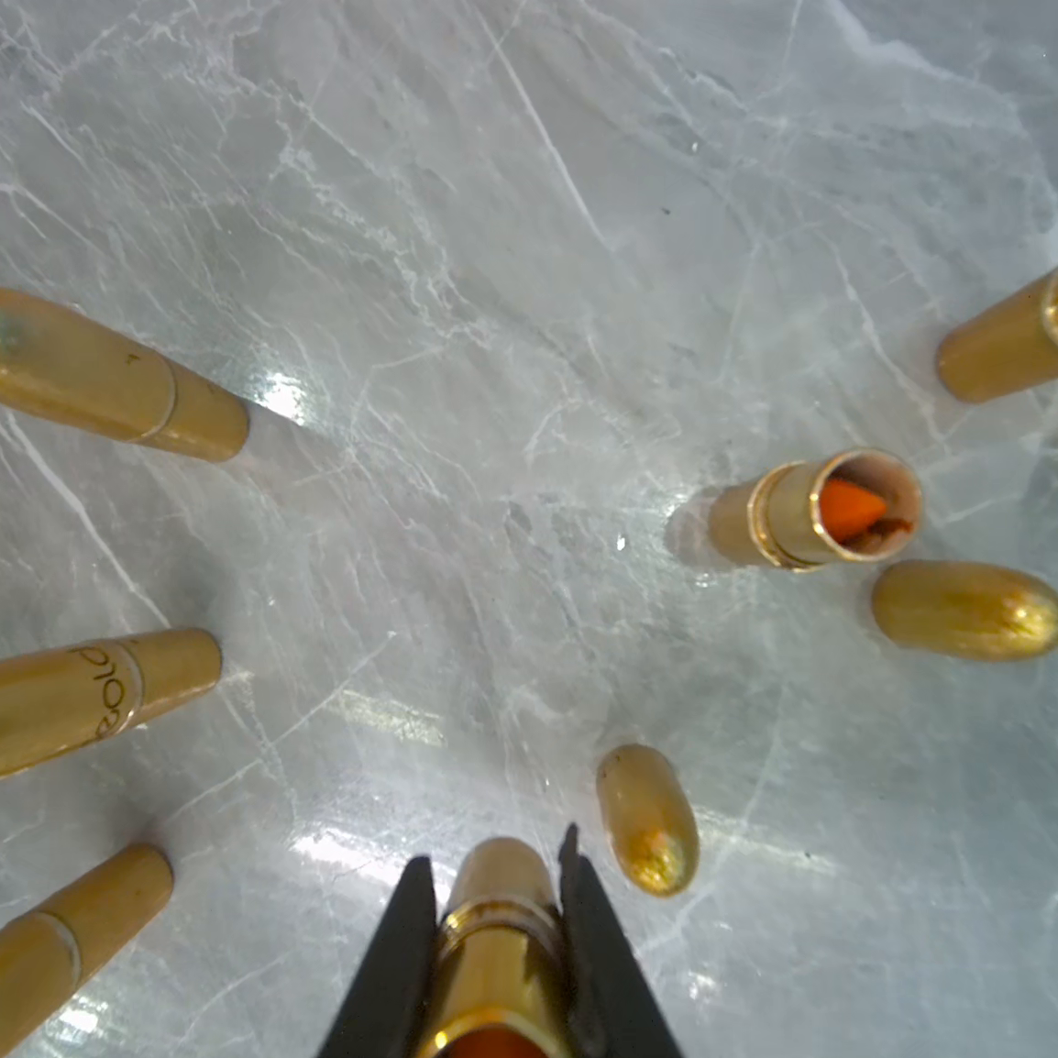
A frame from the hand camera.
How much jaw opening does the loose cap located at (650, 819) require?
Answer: 0.7 inches.
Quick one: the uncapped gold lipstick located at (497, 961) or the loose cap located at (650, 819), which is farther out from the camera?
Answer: The loose cap.
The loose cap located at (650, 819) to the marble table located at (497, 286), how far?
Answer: 4.8 inches.
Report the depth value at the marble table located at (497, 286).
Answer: 6.2 inches.
